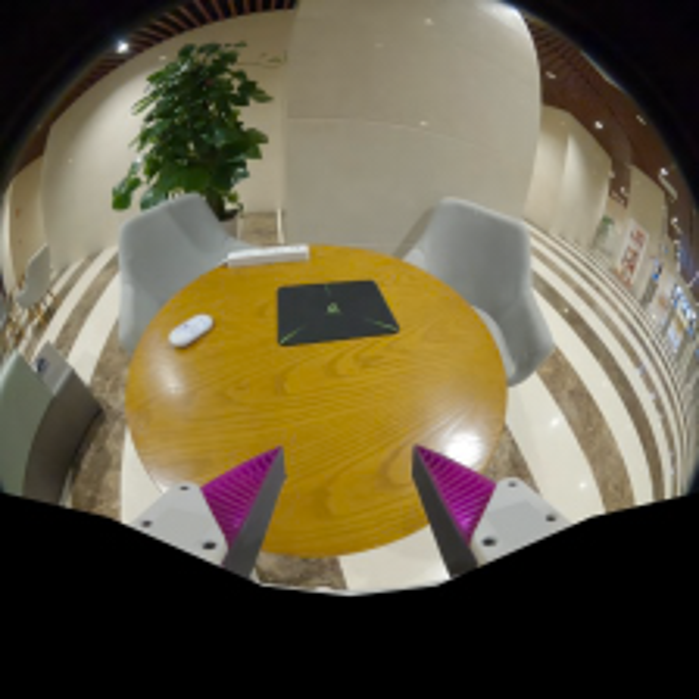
Question: The surface at column 226, row 163 — depth in centimetres?
Answer: 116.7 cm

Question: Say the depth of the surface at column 397, row 291. (Unit: centimetres)
Answer: 66.5 cm

Question: Depth to the surface at column 522, row 450, please. (Unit: centimetres)
Answer: 131.7 cm

Question: Estimate how far from the lens the surface at column 251, row 510 is. (Unit: centimetres)
Answer: 9.2 cm

Question: Estimate how far from the lens the surface at column 532, row 497 is. (Unit: centimetres)
Answer: 7.9 cm

